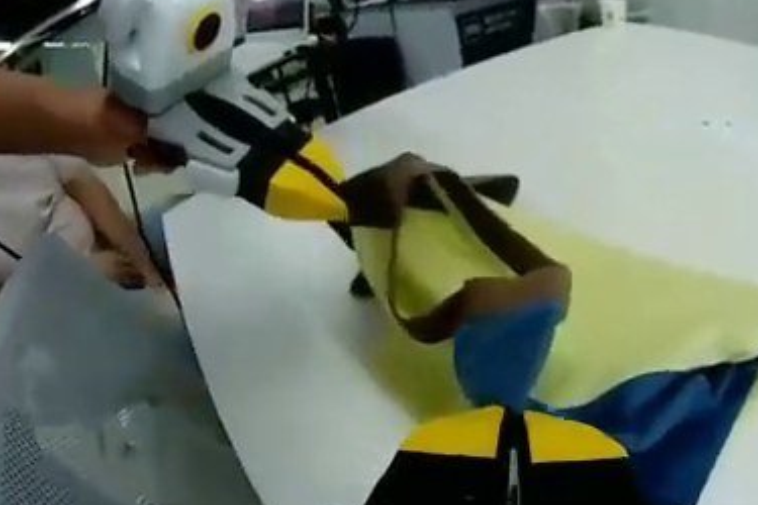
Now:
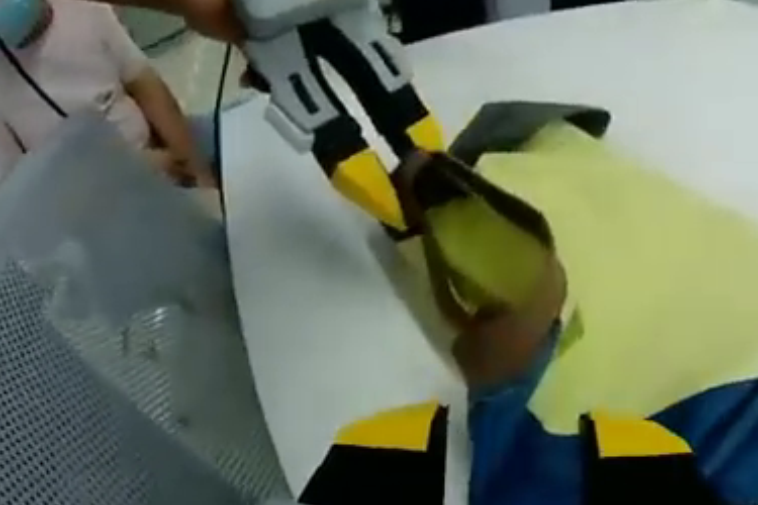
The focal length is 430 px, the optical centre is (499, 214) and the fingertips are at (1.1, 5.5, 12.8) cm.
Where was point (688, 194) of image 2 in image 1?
[599, 244]
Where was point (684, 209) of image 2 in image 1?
[596, 259]
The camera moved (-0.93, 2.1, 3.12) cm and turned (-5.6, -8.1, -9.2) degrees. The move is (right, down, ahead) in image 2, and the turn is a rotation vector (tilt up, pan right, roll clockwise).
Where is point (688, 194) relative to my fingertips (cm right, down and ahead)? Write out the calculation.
Same point in image 1: (599, 244)
Lens distortion: too large to triangulate
Estimated depth ≈ 28.1 cm
Right of the camera ≈ 13.3 cm
Down from the camera ≈ -1.4 cm
Offset = (right, down, depth) - fingertips = (13.3, -1.4, 28.1) - (1.1, 5.5, 12.8) = (12.2, -6.9, 15.3) cm
Between the fingers? no
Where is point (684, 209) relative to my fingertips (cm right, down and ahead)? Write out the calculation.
Same point in image 1: (596, 259)
Lens distortion: too large to triangulate
Estimated depth ≈ 26.6 cm
Right of the camera ≈ 12.2 cm
Down from the camera ≈ -0.4 cm
Offset = (right, down, depth) - fingertips = (12.2, -0.4, 26.6) - (1.1, 5.5, 12.8) = (11.1, -5.9, 13.8) cm
Between the fingers? no
